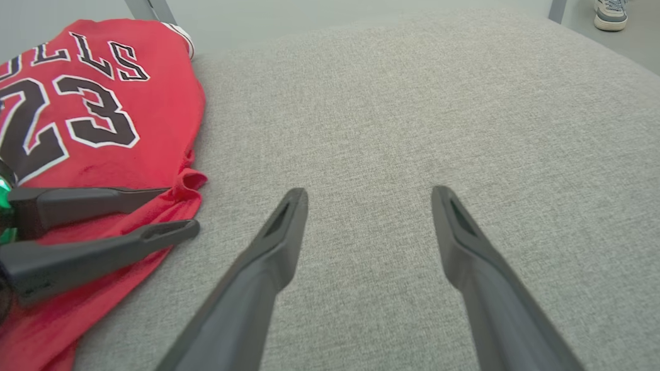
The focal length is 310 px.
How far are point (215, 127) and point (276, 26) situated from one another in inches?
21.82

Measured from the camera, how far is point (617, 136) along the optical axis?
19.2 centimetres

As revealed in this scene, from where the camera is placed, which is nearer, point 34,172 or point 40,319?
point 40,319

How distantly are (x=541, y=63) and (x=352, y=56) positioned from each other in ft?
0.590

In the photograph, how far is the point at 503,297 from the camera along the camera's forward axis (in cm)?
6.5

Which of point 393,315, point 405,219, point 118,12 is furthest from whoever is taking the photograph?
point 118,12

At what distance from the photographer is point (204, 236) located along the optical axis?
0.190 metres

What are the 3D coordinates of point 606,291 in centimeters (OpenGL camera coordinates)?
(13.3, -5.2, -13.8)

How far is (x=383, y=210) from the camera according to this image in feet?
0.600

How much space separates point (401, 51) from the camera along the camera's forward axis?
1.014 ft

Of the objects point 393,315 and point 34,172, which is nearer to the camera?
point 393,315

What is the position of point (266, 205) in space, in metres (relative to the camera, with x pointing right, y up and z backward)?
(-0.039, -0.013, -0.197)

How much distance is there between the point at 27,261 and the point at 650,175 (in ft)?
1.070

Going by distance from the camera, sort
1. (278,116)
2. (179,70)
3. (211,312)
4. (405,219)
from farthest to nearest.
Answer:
(179,70), (278,116), (405,219), (211,312)

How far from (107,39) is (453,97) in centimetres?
32.5

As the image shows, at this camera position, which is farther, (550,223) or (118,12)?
(118,12)

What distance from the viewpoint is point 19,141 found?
0.699ft

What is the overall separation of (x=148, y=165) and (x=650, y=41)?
149.4cm

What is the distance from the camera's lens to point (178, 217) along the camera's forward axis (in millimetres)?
199

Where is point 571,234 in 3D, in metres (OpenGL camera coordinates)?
(0.130, -0.027, -0.156)

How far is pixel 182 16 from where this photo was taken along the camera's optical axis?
66.9cm

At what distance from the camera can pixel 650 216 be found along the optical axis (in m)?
0.154

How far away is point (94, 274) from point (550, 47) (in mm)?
397
